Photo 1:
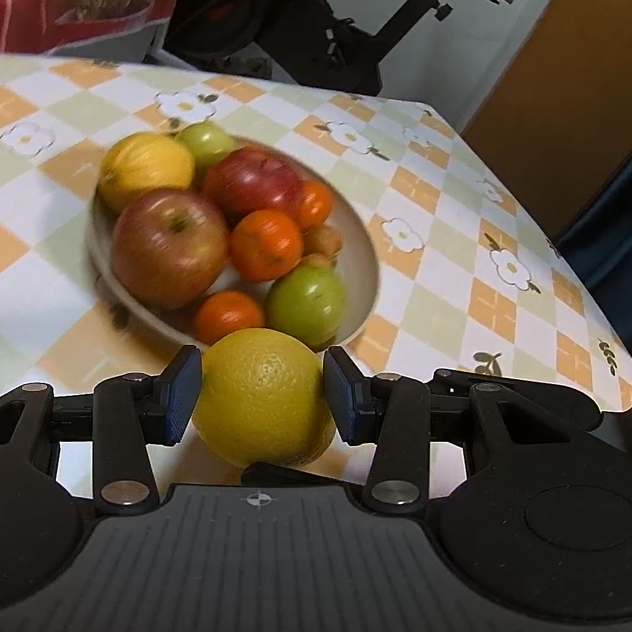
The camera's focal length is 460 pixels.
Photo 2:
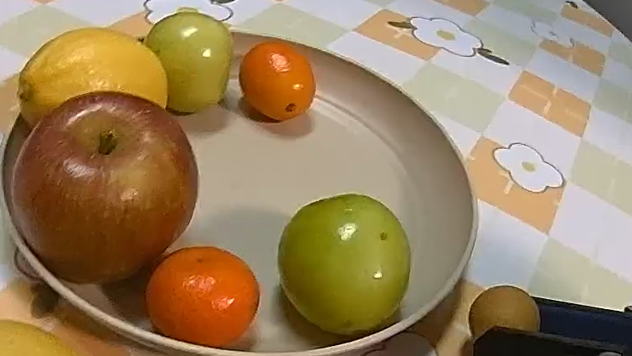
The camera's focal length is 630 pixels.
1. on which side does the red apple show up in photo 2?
left
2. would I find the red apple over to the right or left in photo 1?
left
